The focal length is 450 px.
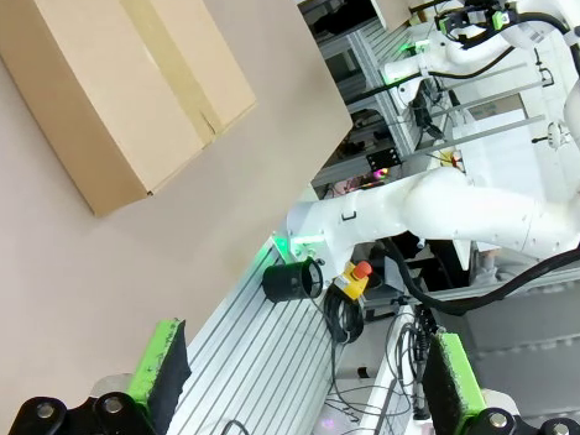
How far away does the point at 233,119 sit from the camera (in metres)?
0.549

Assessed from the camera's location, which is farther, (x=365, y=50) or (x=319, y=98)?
(x=365, y=50)

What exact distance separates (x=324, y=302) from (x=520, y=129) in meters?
1.358

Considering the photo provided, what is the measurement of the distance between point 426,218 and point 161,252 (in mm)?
490

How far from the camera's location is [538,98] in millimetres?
2491

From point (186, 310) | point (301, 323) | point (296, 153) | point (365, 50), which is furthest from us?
point (365, 50)

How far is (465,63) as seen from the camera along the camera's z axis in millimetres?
1847

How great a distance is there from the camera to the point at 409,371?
116.5 cm

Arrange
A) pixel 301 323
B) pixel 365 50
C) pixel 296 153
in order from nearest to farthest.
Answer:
pixel 296 153, pixel 301 323, pixel 365 50

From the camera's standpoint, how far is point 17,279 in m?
0.391

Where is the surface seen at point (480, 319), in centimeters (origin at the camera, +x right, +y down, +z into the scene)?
(140.6, 74.3, 304.5)

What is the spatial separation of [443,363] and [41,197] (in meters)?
0.447

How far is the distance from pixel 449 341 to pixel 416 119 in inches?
84.99

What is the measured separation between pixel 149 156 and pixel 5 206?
16.2cm

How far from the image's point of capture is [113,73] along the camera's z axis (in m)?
0.410

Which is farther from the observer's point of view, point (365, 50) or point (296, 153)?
point (365, 50)

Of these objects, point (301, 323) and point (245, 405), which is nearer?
point (245, 405)

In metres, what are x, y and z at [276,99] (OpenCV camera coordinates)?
(-0.025, -0.227, 0.842)

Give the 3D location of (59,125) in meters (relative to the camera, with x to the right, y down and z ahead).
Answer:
(-0.241, -0.098, 0.423)

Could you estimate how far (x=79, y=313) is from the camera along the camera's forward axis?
442mm

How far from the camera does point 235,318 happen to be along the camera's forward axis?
841mm

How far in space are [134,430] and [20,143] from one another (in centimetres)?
44.1

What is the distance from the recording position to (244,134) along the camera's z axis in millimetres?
737
